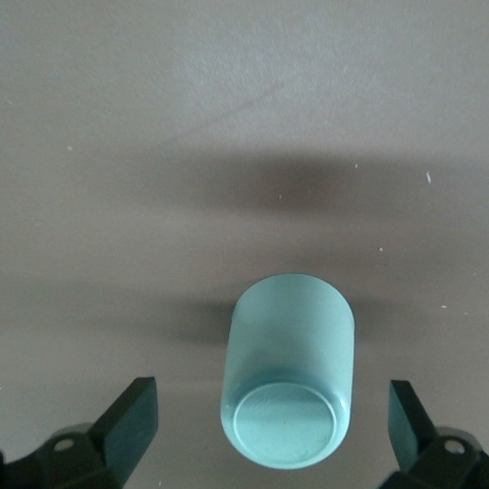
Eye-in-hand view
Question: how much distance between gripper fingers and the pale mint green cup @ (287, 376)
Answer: 1.5 centimeters.

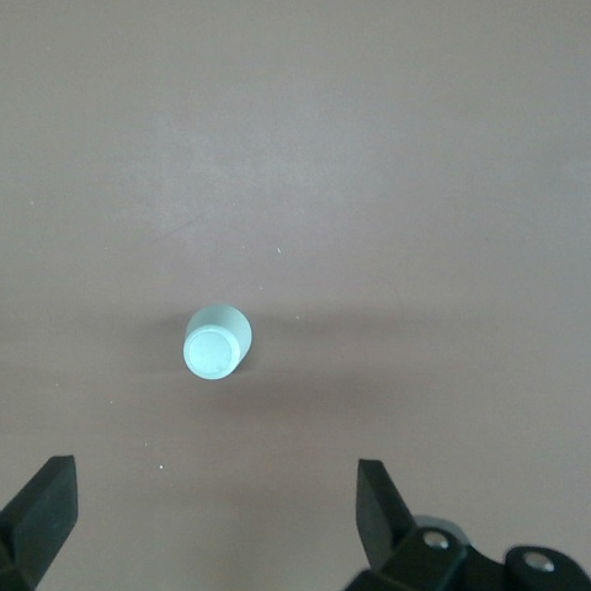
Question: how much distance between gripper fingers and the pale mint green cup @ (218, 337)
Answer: 29.8 centimeters.

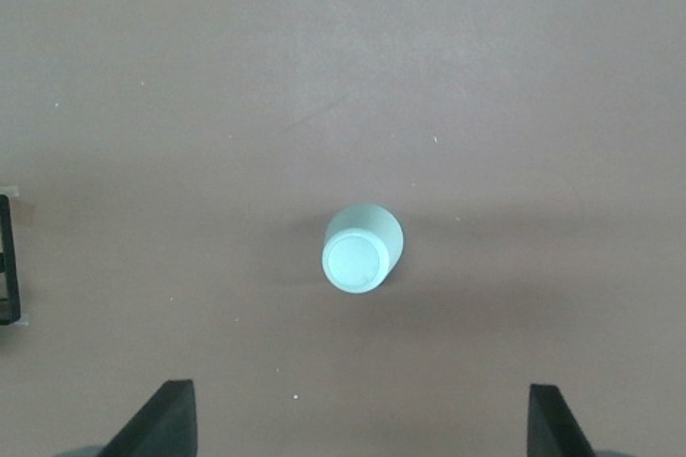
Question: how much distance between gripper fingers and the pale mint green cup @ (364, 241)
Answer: 29.9 centimeters.

